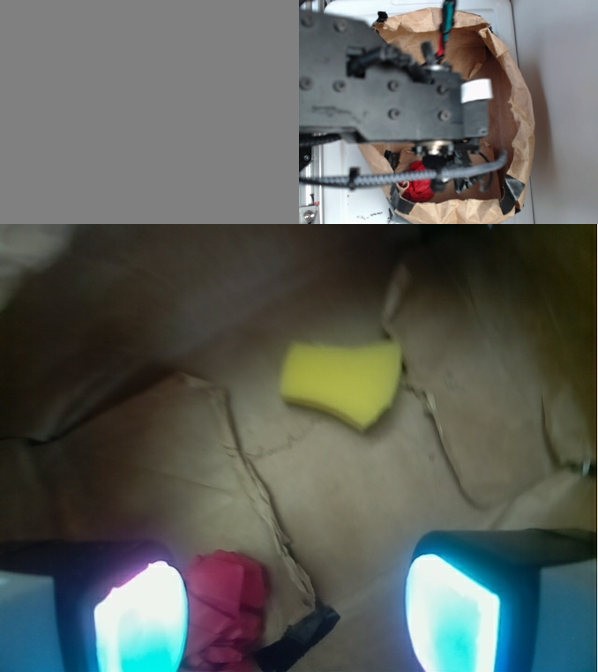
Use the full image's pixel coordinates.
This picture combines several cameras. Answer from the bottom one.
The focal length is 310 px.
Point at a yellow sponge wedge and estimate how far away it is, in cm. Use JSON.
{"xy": [345, 382], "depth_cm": 17.4}
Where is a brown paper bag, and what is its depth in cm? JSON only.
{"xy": [140, 467], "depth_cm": 18.8}
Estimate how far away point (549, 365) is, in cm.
19.4
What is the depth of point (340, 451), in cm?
19.5
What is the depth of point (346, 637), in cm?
18.0
